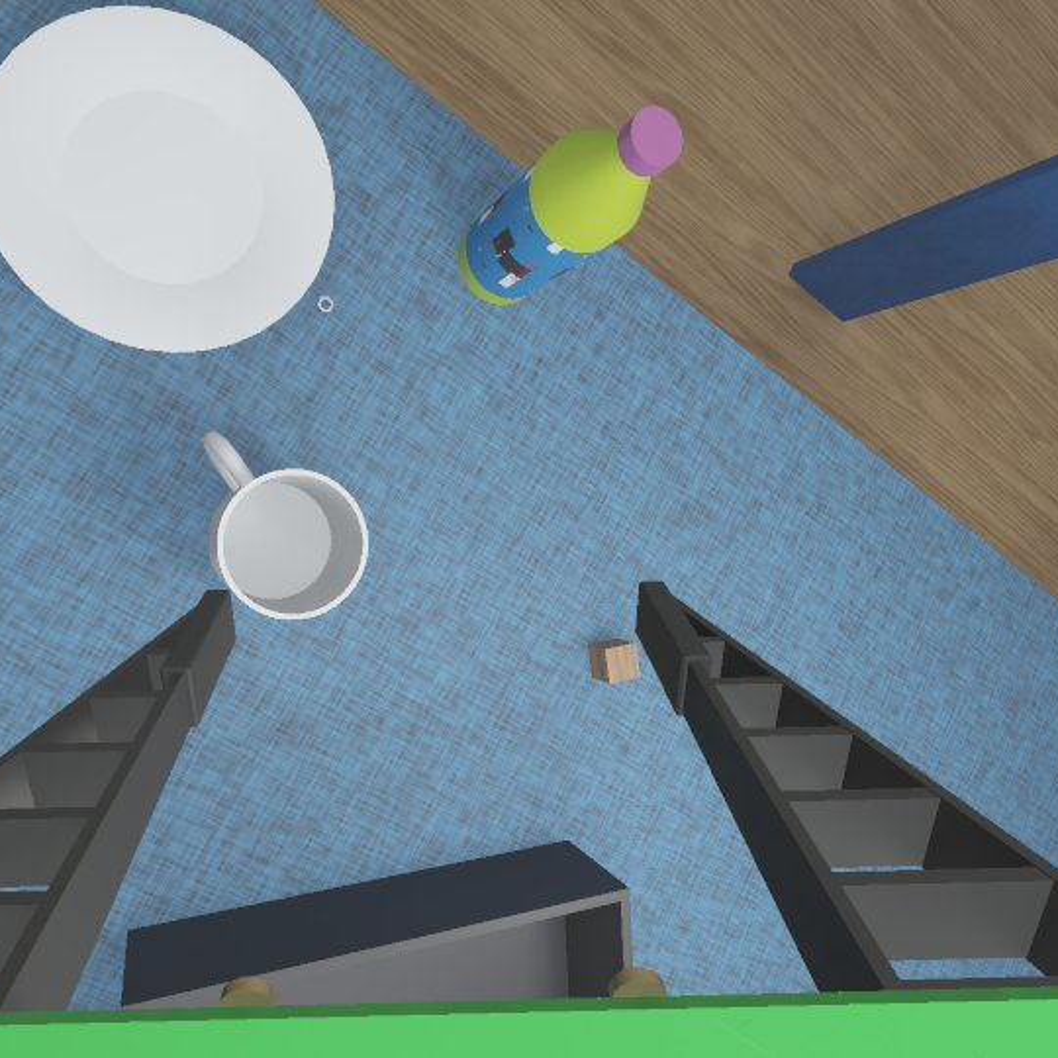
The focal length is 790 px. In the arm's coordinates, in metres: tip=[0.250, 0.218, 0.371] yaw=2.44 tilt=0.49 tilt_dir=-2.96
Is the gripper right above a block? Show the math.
Block: at (614, 661)
Where the gripper would land: (252, 551)
Error right in the image ~ 0.257 m
Error up in the image ~ -0.088 m
Image right, in the arm's axes = (cos(yaw), sin(yaw)) = (cos(2.44), sin(2.44)) = (-0.764, 0.645)
Image up, in the arm's axes = (-sin(yaw), cos(yaw)) = (-0.645, -0.764)
Move = error right * image right + error up * image up = 0.257 * (-0.764, 0.645) + (-0.088) * (-0.645, -0.764) = (-0.140, 0.233) m
New position = tip + move = (0.250, 0.218) + (-0.140, 0.233) = (0.110, 0.451) m
Distance to move = sqrt((-0.140)**2 + 0.233**2) = 0.272 m
Lined up (within 0.02 m)? 0.272 >= 0.02, so no
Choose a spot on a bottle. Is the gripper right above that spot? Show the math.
Bottle: at (567, 206)
Where the gripper would land: (252, 551)
Error right in the image ~ 0.159 m
Error up in the image ~ 0.191 m
Image right, in the arm's axes = (cos(yaw), sin(yaw)) = (cos(2.44), sin(2.44)) = (-0.764, 0.645)
Image up, in the arm's axes = (-sin(yaw), cos(yaw)) = (-0.645, -0.764)
Move = error right * image right + error up * image up = 0.159 * (-0.764, 0.645) + 0.191 * (-0.645, -0.764) = (-0.245, -0.043) m
New position = tip + move = (0.250, 0.218) + (-0.245, -0.043) = (0.005, 0.175) m
Distance to move = sqrt((-0.245)**2 + (-0.043)**2) = 0.249 m
Lined up (within 0.02 m)? 0.249 >= 0.02, so no
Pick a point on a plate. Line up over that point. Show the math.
Plate: at (151, 179)
Where the gripper would land: (252, 551)
Error right in the image ~ -0.057 m
Error up in the image ~ 0.237 m
Image right, in the arm's axes = (cos(yaw), sin(yaw)) = (cos(2.44), sin(2.44)) = (-0.764, 0.645)
Image up, in the arm's axes = (-sin(yaw), cos(yaw)) = (-0.645, -0.764)
Move = error right * image right + error up * image up = -0.057 * (-0.764, 0.645) + 0.237 * (-0.645, -0.764) = (-0.109, -0.218) m
New position = tip + move = (0.250, 0.218) + (-0.109, -0.218) = (0.141, 0.000) m
Distance to move = sqrt((-0.109)**2 + (-0.218)**2) = 0.244 m
Already lined up (within 0.02 m)? 0.244 >= 0.02, so no
